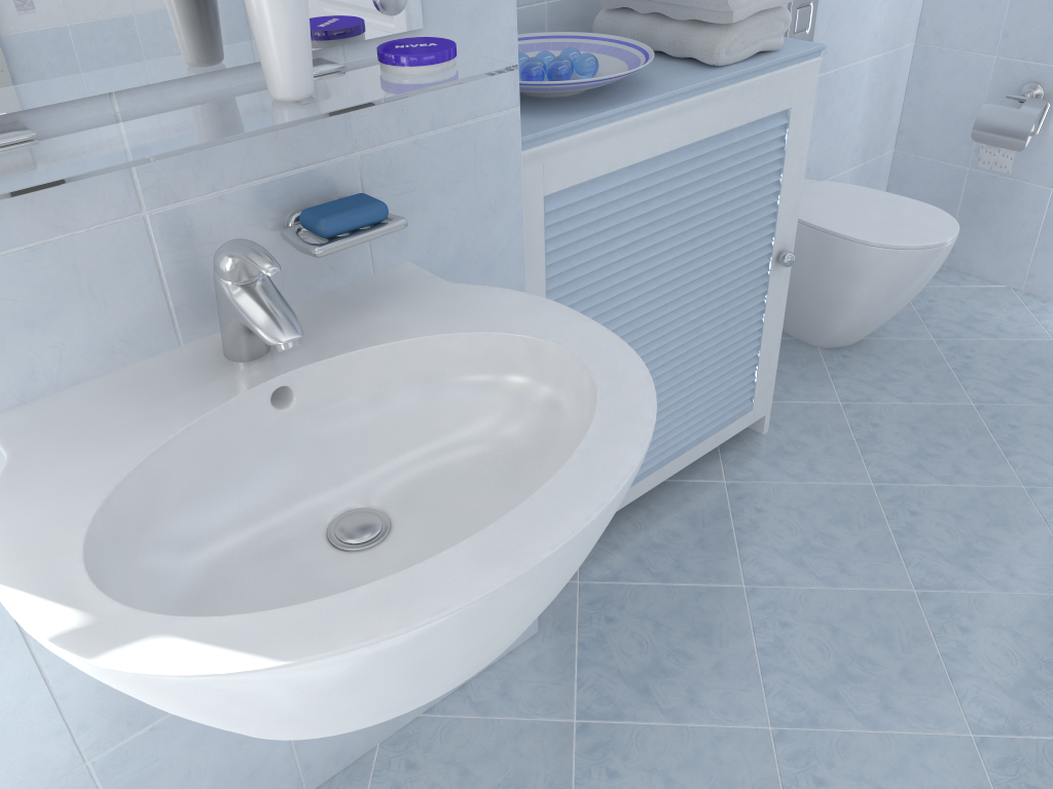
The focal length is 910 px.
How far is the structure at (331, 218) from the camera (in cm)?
103.6
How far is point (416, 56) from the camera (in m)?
0.946
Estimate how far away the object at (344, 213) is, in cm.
102.0
